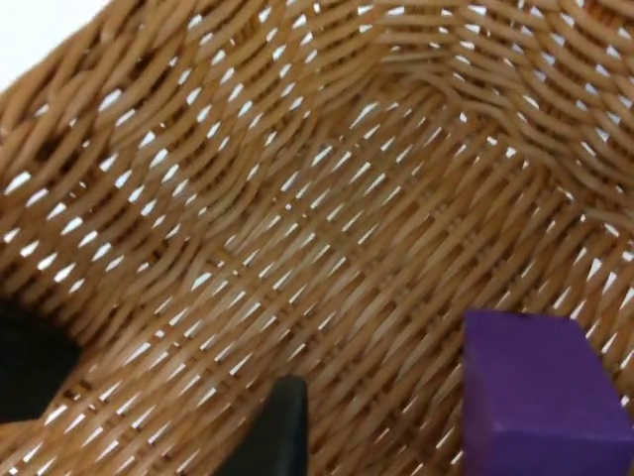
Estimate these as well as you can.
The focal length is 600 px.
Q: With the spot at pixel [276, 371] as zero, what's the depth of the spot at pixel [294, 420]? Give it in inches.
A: -3.3 inches
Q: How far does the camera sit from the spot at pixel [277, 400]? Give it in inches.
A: 4.0 inches
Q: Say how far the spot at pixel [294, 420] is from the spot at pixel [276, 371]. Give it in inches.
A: 3.3 inches
